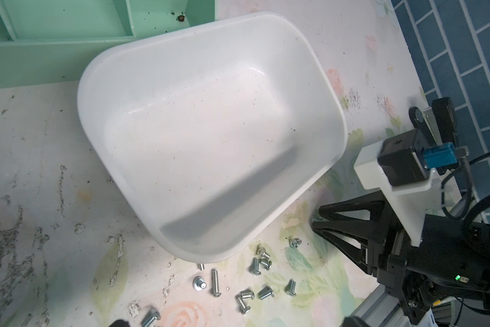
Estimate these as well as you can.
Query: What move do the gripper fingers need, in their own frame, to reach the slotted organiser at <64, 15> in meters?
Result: 0.138 metres to the left, 0.127 metres up, 0.156 metres forward
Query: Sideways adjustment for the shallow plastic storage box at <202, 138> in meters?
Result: 0.039 metres to the left
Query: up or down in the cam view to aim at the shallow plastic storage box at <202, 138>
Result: up
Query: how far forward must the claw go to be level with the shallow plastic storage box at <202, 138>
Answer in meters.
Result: 0.178 metres
